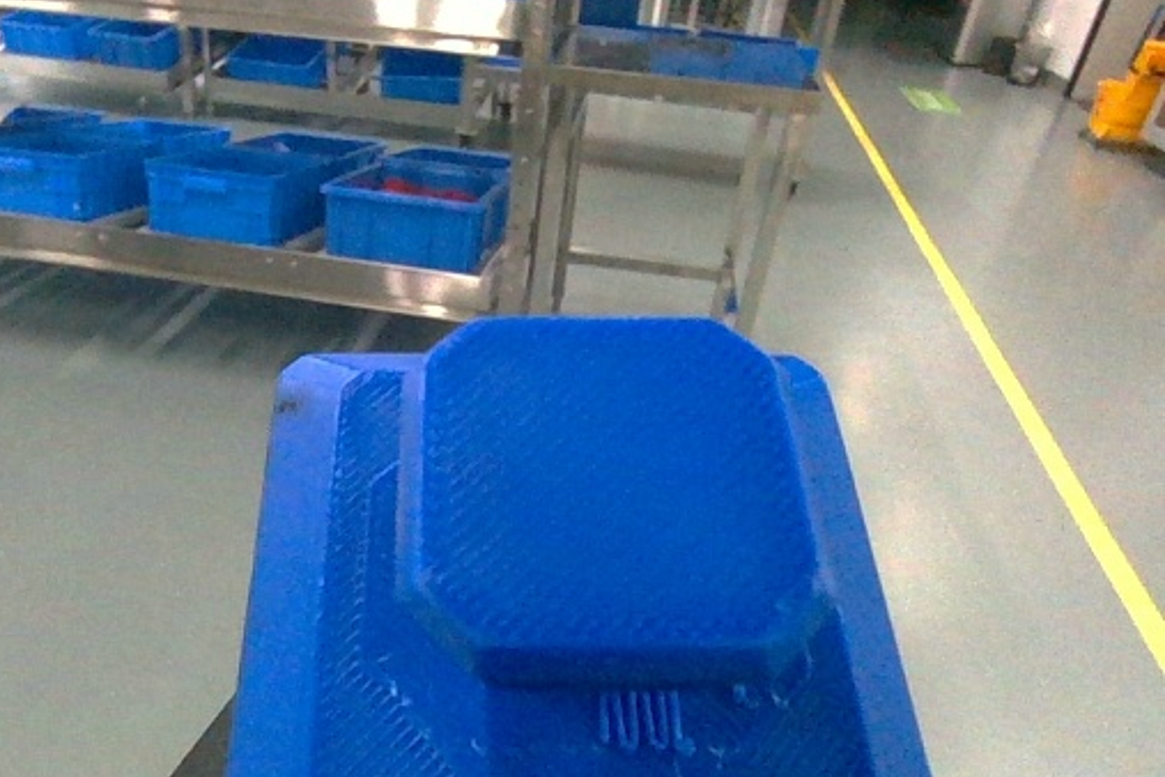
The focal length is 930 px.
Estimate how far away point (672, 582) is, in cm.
6.0
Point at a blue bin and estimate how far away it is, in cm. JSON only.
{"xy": [575, 718], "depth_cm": 6.3}
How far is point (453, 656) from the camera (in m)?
0.061
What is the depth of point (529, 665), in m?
0.060
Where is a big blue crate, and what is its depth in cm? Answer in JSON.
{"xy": [375, 224], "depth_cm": 199.3}
